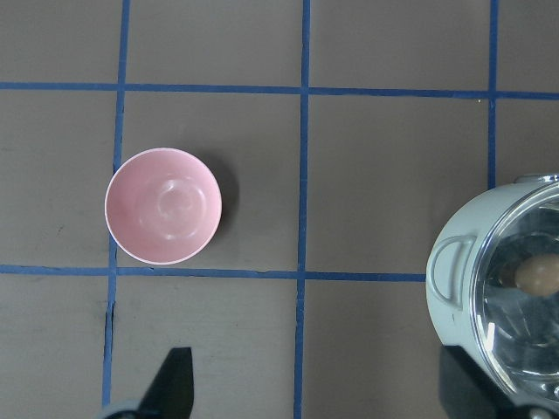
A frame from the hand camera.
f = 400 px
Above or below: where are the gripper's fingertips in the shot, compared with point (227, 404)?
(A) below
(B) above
B
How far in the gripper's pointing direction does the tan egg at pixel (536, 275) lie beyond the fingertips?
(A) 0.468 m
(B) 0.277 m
B
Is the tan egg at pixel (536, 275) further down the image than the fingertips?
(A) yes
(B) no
B
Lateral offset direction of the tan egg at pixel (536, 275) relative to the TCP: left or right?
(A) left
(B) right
B
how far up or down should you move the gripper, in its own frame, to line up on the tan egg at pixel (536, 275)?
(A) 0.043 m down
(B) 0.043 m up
A
